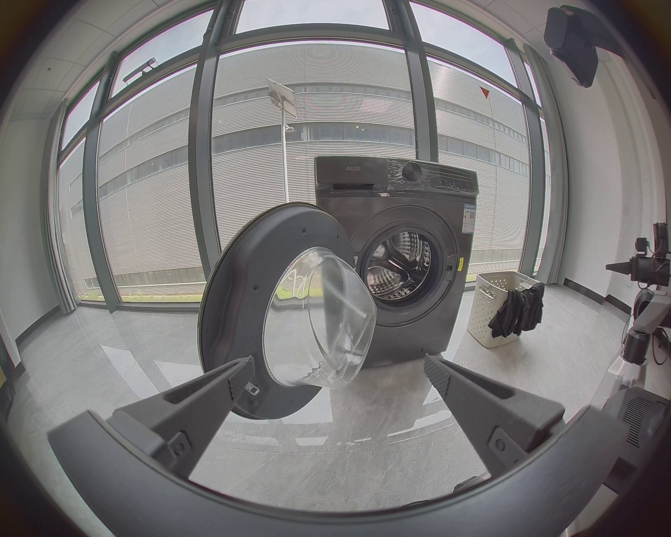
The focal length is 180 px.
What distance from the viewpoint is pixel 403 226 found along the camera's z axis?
0.552 metres

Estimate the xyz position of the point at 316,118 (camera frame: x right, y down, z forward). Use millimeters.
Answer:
(-117, -941, 940)

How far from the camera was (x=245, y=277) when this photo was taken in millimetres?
211

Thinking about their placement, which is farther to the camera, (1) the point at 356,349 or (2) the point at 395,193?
(2) the point at 395,193

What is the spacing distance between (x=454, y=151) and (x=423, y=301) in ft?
3.872

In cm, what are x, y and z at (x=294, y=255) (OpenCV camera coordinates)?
(-6.5, -2.1, 28.6)

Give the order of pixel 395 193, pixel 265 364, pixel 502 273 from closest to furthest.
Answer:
1. pixel 265 364
2. pixel 395 193
3. pixel 502 273

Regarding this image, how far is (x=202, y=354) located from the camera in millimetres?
189

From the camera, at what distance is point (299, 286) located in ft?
0.986

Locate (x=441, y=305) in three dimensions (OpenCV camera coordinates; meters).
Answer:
(0.434, 0.152, 0.668)

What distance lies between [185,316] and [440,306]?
1696 mm

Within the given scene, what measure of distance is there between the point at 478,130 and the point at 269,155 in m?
1.604

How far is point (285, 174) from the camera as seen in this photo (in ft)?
3.401

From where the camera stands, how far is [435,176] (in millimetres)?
500

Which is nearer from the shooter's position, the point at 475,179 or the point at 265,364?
the point at 265,364

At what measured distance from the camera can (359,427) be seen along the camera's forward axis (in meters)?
0.499

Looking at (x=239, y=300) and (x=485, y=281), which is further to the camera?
(x=485, y=281)

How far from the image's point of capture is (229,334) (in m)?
0.201

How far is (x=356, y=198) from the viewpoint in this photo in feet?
1.665

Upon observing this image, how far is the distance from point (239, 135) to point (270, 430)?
1.552 m

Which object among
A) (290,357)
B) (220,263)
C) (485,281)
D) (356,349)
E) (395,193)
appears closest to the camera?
(220,263)

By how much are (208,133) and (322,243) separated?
1279mm

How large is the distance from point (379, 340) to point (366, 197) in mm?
536
